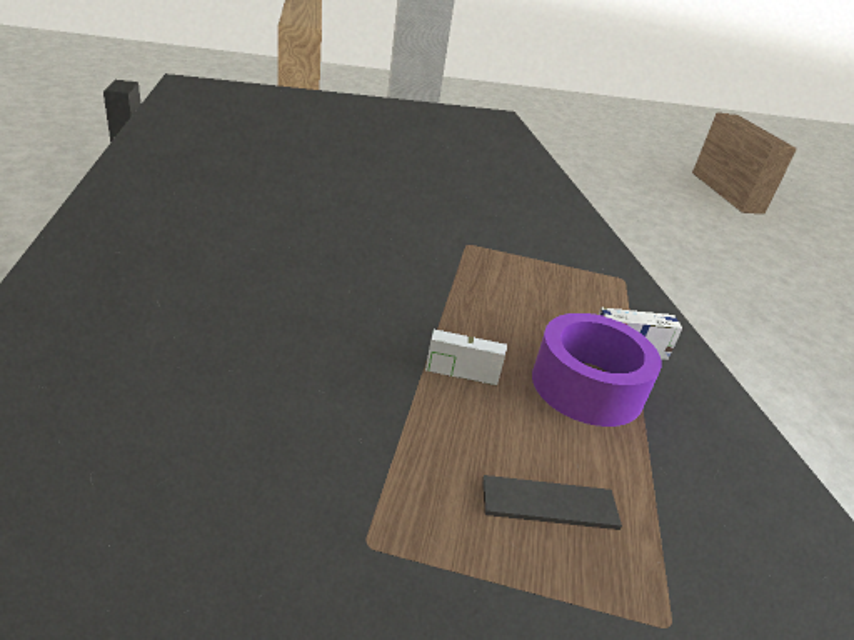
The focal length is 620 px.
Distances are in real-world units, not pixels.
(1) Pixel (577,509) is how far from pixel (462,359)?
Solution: 16.3 centimeters
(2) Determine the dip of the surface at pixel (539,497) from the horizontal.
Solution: 0 degrees
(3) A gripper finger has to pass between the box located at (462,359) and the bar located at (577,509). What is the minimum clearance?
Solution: 11.1 centimeters
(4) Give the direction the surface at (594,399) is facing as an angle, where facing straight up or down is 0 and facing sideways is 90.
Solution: 90 degrees
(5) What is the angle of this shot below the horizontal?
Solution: 34 degrees
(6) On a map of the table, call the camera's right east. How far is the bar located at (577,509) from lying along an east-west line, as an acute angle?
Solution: 1 degree
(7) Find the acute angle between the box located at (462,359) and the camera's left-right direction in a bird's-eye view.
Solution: 9 degrees
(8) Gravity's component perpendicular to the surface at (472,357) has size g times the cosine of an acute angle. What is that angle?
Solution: 89 degrees
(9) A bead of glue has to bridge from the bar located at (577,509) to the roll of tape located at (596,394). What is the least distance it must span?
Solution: 7.5 centimeters
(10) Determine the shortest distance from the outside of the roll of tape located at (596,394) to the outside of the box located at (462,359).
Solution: 3.3 centimeters
